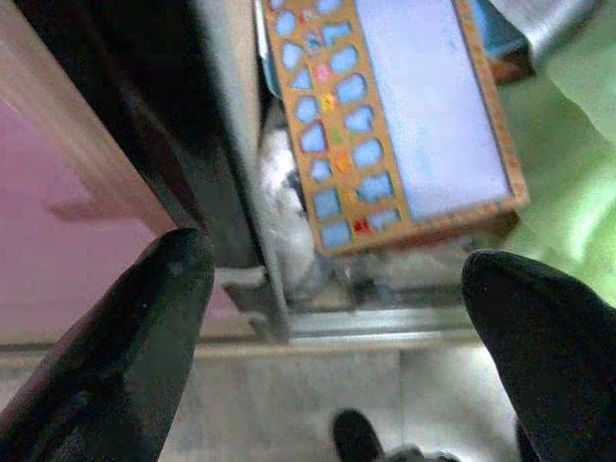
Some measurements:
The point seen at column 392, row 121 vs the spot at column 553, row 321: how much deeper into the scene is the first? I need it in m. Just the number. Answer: 0.268
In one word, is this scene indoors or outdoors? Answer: Indoors
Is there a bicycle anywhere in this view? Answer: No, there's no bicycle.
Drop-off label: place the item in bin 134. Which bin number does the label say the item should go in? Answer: The label says it should go in bin 134.
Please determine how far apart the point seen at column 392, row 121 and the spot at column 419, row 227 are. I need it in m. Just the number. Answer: 0.091
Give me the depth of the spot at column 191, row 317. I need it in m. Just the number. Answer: 0.087
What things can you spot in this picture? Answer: A board with colourful cut-outs, green fabric, a pink panel, dark gripper fingers
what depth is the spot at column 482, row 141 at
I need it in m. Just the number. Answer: 0.322
